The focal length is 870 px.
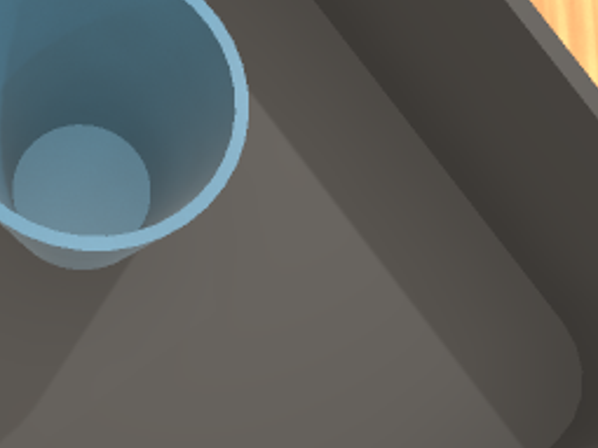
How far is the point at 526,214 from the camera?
0.27m

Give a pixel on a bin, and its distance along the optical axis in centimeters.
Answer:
[160, 399], 25.1 centimeters

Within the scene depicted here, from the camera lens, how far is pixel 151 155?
0.25m

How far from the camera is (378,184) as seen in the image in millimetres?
285

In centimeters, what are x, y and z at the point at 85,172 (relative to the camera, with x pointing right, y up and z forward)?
(-6.4, 1.5, 25.6)

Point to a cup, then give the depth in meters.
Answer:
(90, 104), 0.247 meters

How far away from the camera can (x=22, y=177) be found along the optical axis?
0.25 meters

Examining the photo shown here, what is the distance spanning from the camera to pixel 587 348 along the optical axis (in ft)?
0.94

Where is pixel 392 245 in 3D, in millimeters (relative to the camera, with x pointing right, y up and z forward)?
(29, -7, 282)

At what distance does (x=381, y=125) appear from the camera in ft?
0.95

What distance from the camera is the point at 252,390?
10.21 inches

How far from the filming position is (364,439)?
26.6 cm
